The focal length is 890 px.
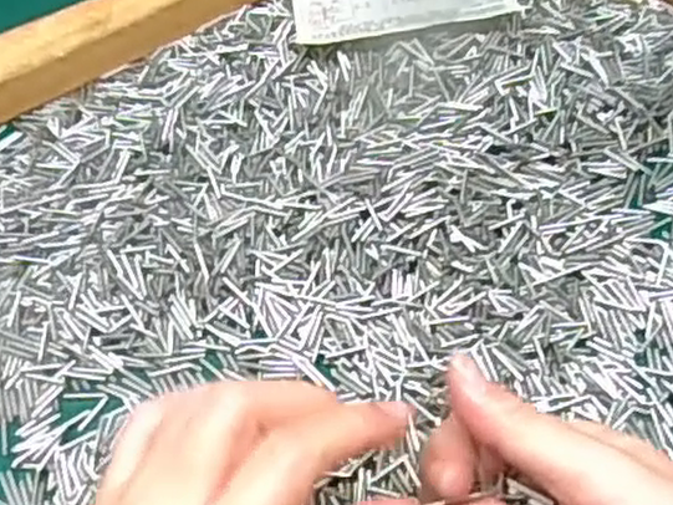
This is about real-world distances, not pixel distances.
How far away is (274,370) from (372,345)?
4.2 cm

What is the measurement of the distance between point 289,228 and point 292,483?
0.187 m

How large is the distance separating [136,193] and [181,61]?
8.9 centimetres

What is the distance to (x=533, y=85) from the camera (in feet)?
1.396

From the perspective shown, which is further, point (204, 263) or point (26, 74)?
point (26, 74)

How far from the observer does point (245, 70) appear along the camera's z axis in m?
0.446

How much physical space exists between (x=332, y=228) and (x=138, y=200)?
94 mm

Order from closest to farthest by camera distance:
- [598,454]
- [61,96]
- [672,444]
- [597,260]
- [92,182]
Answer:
[598,454] < [672,444] < [597,260] < [92,182] < [61,96]

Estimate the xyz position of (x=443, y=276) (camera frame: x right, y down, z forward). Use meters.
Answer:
(0.046, 0.010, 0.378)

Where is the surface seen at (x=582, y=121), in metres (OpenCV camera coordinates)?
(0.117, -0.062, 0.421)

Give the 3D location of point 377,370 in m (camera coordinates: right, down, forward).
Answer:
(0.017, 0.048, 0.362)

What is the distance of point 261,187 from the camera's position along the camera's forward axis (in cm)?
41.6

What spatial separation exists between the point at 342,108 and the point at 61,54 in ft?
0.496

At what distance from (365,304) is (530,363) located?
7.4cm

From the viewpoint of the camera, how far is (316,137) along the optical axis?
42.9 cm

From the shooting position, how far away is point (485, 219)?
387 mm

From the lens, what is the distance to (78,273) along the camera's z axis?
39.3 cm

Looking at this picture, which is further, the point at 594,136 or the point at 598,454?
the point at 594,136

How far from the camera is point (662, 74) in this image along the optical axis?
43.1 cm

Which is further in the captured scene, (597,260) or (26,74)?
(26,74)

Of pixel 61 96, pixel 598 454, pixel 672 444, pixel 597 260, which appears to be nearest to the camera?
pixel 598 454

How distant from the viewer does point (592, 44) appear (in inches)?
17.39

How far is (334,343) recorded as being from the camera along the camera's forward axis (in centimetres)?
37.1
